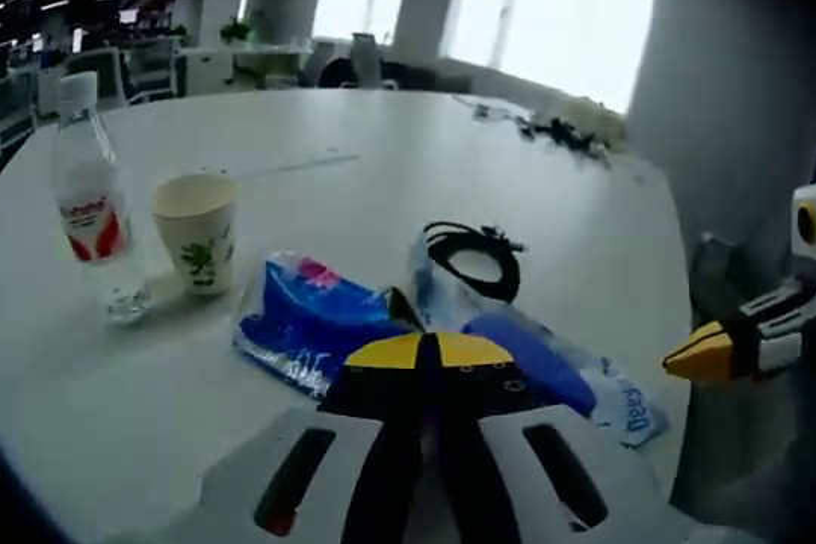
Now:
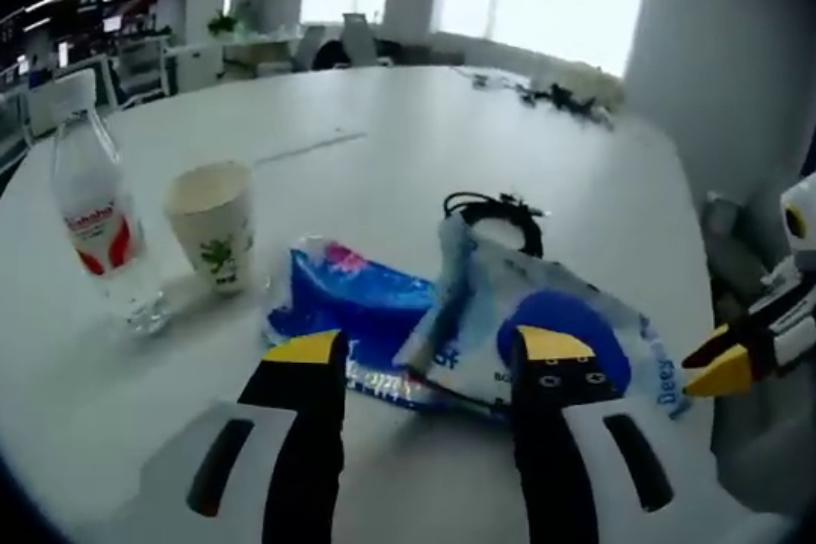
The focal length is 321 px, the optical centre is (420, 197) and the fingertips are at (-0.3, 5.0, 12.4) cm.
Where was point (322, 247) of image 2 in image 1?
[296, 262]
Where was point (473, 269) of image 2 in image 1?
[430, 296]
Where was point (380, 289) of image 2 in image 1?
[350, 307]
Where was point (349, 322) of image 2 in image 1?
[316, 336]
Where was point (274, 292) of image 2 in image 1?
[247, 300]
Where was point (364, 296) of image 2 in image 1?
[335, 313]
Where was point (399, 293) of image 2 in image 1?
[368, 313]
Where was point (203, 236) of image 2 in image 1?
[185, 239]
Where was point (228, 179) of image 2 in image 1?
[213, 190]
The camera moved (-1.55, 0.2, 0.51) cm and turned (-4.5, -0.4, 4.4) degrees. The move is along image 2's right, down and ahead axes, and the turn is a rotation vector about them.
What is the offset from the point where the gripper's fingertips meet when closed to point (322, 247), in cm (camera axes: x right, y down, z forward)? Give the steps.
Match in image 1: (296, 262)
Lens distortion: too large to triangulate
Estimated depth ~ 23.4 cm
Right of the camera ~ -7.4 cm
Down from the camera ~ 3.7 cm
From the fingertips = (right, down, depth) - fingertips = (-7.4, 3.7, 23.4) - (-0.3, 5.0, 12.4) = (-7.1, -1.3, 11.0) cm
Is that point where the fingertips would close? no
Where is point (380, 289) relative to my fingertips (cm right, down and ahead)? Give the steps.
Match in image 1: (350, 307)
Lens distortion: too large to triangulate
Estimated depth ~ 22.0 cm
Right of the camera ~ -2.8 cm
Down from the camera ~ 6.5 cm
From the fingertips = (right, down, depth) - fingertips = (-2.8, 6.5, 22.0) - (-0.3, 5.0, 12.4) = (-2.5, 1.5, 9.6) cm
Is that point where the fingertips would close? no
